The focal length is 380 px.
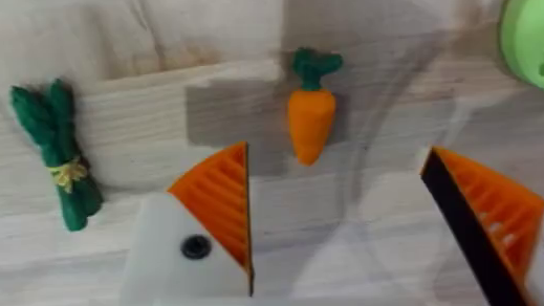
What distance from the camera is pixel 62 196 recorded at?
24.1 cm

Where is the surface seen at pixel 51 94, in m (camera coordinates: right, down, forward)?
(-0.136, -0.036, 0.228)

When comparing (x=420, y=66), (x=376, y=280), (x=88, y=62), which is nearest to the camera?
(x=88, y=62)

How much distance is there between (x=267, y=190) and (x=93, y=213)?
0.404 feet

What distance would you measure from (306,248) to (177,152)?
121 mm

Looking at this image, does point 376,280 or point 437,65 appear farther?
point 376,280

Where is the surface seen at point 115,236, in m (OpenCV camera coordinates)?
(-0.115, 0.061, 0.272)

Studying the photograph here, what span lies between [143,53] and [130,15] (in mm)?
23

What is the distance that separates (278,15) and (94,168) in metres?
0.16

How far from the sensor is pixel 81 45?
22.7 centimetres

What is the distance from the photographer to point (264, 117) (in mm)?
253

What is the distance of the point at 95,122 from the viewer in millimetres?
243

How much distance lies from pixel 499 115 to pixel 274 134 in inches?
5.95

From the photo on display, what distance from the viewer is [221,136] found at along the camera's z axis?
25.4 cm

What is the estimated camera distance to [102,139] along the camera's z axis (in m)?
0.25

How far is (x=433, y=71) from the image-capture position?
25.3 centimetres

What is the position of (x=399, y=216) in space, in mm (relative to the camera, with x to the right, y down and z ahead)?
(94, 47, 287)

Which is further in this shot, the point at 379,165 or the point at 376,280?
the point at 376,280

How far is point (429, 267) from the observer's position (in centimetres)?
30.6

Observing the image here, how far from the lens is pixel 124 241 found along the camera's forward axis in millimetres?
274

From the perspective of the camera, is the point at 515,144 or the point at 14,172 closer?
the point at 14,172

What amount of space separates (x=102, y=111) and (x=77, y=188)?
0.178ft

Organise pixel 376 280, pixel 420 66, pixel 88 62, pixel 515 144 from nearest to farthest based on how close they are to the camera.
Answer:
pixel 88 62 < pixel 420 66 < pixel 515 144 < pixel 376 280
